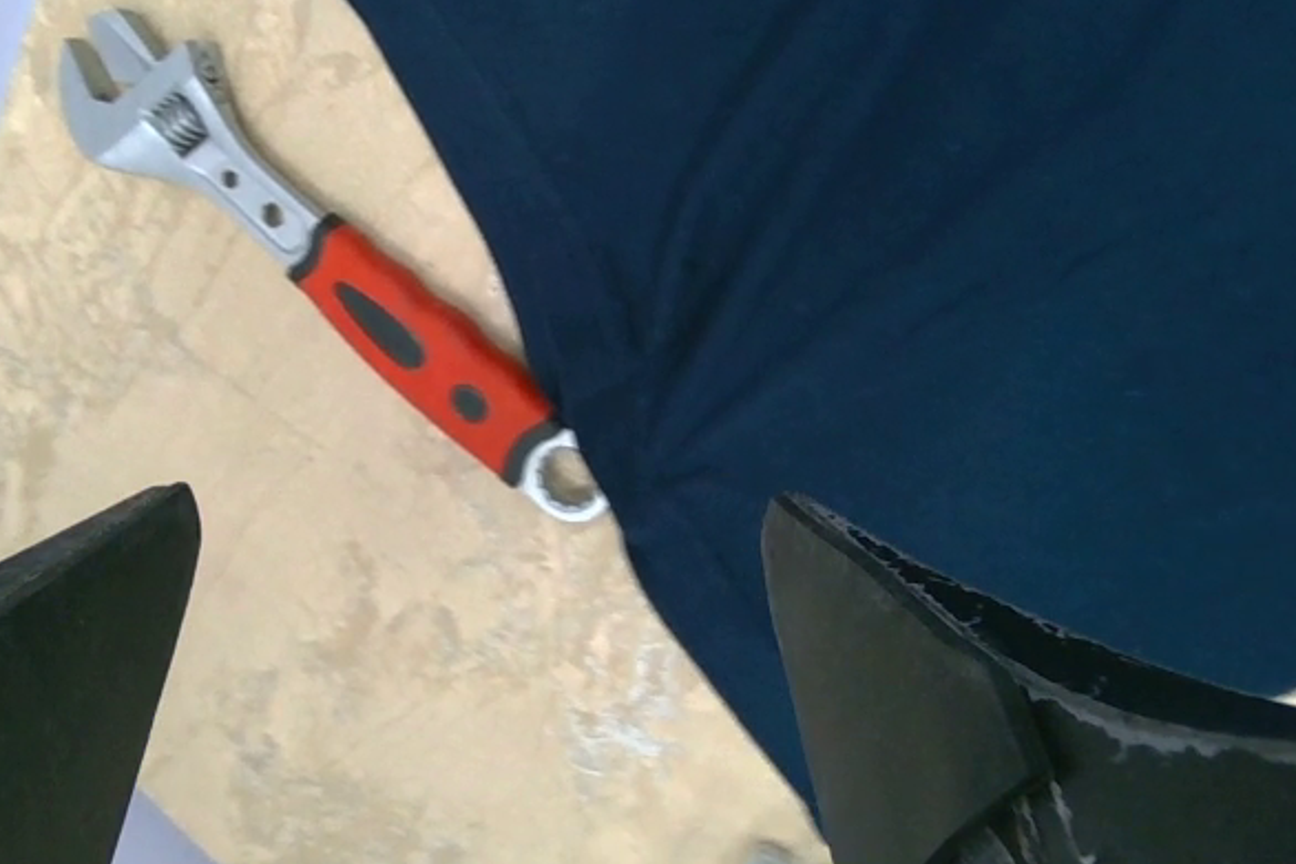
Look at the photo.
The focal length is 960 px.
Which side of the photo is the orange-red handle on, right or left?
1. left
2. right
1
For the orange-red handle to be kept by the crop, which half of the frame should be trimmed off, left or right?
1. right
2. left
1
